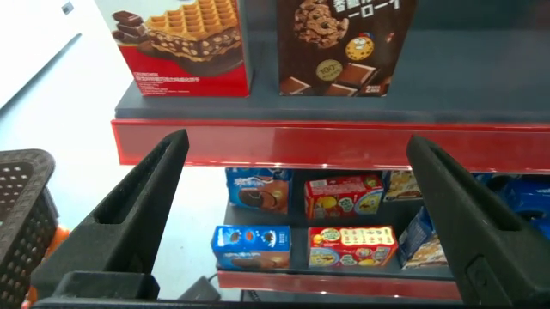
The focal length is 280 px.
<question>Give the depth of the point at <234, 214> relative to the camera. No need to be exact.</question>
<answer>60 cm.</answer>
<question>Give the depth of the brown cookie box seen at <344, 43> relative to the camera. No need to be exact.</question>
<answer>20 cm.</answer>
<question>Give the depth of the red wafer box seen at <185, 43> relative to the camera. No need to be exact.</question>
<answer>21 cm.</answer>
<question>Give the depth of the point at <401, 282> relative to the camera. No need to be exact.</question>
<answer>51 cm.</answer>
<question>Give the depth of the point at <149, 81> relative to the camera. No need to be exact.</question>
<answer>23 cm.</answer>
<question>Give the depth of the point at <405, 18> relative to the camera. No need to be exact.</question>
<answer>19 cm.</answer>
